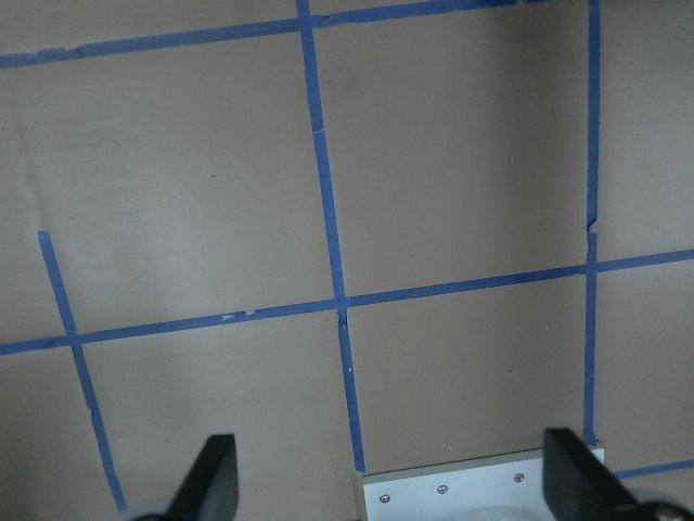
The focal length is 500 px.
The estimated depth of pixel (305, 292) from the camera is 18.0in.
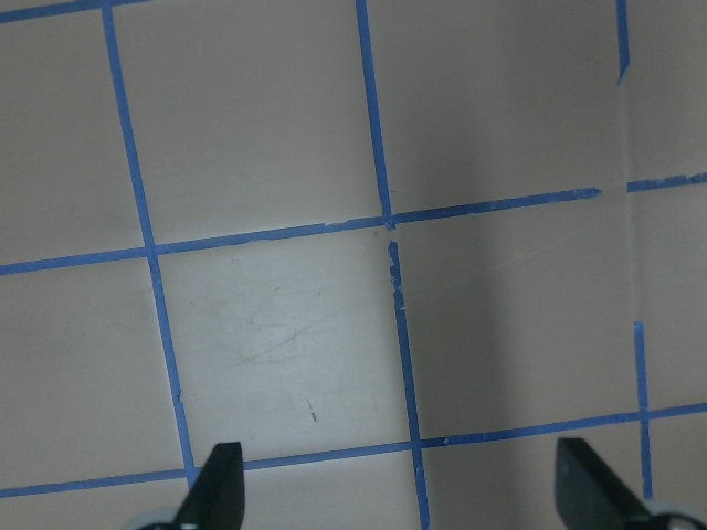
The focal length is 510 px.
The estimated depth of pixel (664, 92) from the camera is 19.2in.
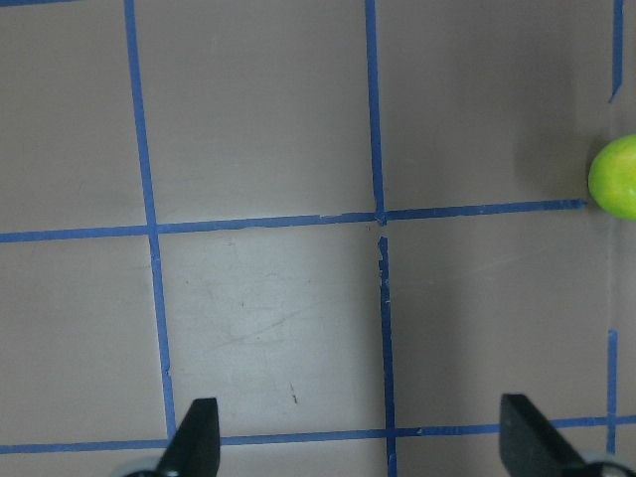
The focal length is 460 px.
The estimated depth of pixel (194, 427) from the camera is 4.9in.
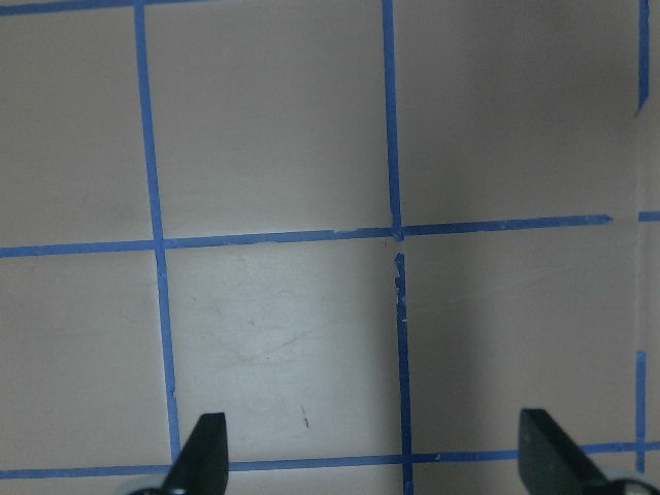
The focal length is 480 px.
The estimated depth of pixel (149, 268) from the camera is 18.2in.
